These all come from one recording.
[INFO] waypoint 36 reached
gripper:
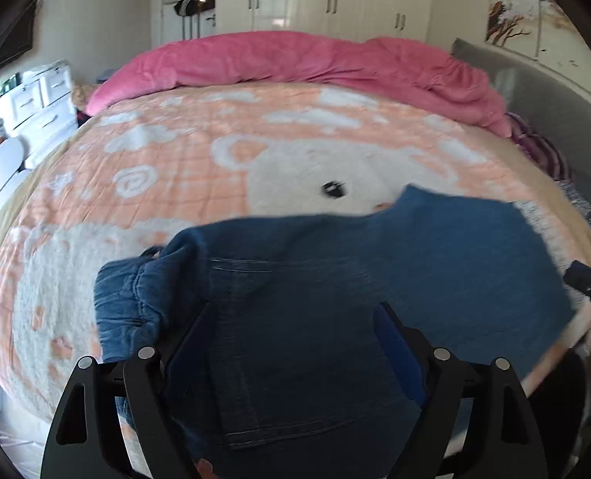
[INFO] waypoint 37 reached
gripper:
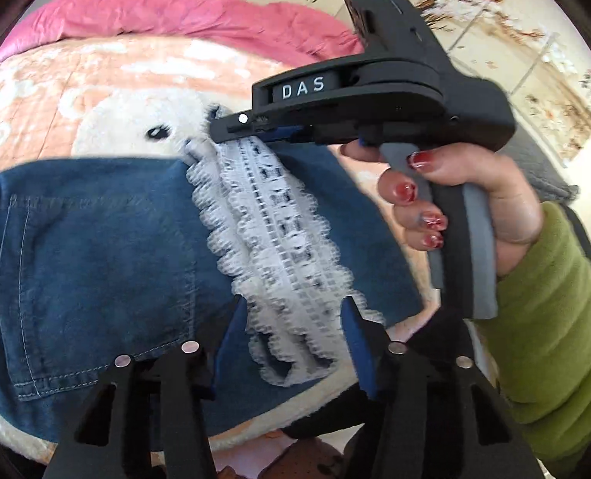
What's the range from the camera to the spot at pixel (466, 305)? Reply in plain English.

The distance from the camera to the spot at pixel (466, 305) is 0.116 m.

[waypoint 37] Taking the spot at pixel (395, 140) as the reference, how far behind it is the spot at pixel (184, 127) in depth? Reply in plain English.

Behind the spot at pixel (395, 140), at a greater camera distance, sits the spot at pixel (184, 127), by 0.105 m.

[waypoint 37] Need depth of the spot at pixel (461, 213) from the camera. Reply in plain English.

The depth of the spot at pixel (461, 213) is 0.107 m.

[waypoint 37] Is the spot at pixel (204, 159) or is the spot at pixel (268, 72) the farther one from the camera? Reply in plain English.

Between the spot at pixel (204, 159) and the spot at pixel (268, 72), the more distant from the lens is the spot at pixel (268, 72).

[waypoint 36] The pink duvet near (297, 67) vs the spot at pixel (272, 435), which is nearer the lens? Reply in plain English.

From the camera's viewpoint, the closer of the pink duvet near (297, 67) and the spot at pixel (272, 435) is the spot at pixel (272, 435).

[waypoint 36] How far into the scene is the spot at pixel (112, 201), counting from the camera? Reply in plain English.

The camera sees the spot at pixel (112, 201) at a depth of 0.220 m.

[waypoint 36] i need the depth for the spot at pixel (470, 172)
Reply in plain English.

The spot at pixel (470, 172) appears at a camera distance of 0.353 m.

